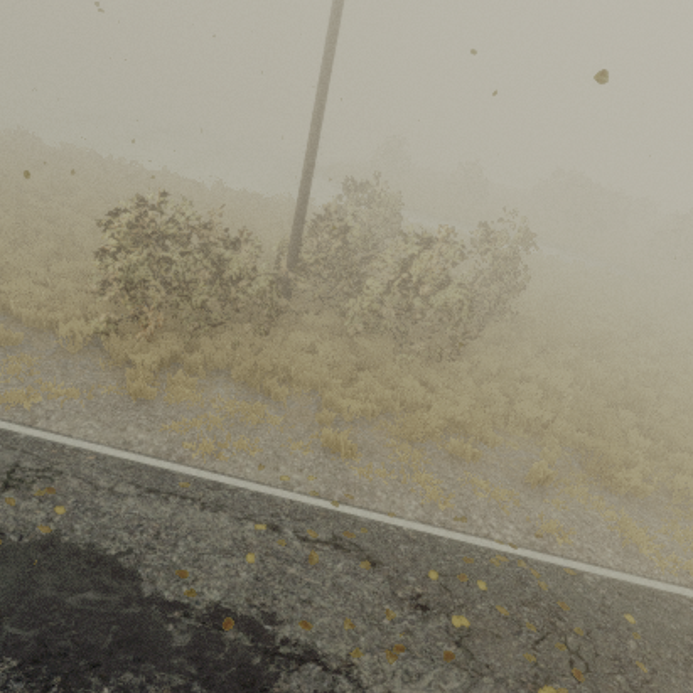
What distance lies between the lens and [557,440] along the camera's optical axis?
10457mm

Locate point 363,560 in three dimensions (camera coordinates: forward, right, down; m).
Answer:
(6.59, 0.20, 2.71)

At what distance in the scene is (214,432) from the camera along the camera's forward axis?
8649 mm

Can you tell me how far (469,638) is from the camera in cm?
587

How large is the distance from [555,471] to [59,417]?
8.09 metres

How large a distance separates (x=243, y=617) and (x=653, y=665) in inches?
186

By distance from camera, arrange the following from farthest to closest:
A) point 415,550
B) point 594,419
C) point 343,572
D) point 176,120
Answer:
point 176,120 → point 594,419 → point 415,550 → point 343,572

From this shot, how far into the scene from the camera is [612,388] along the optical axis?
1273cm

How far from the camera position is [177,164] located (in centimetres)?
3006

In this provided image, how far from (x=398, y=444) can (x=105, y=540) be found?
515cm

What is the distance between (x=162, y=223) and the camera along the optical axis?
10950 millimetres

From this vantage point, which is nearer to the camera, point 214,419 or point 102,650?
point 102,650

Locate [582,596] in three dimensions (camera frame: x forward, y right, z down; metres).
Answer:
(6.90, 3.04, 3.25)

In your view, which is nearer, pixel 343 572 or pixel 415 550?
pixel 343 572

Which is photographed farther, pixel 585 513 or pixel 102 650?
pixel 585 513

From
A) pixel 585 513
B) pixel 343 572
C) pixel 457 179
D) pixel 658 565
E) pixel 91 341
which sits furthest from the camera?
pixel 457 179

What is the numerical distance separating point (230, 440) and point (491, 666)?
4890mm

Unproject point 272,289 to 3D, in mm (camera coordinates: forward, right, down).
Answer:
(11618, -1615, -1183)

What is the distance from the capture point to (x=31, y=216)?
14684 millimetres

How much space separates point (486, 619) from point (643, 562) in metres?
3.32
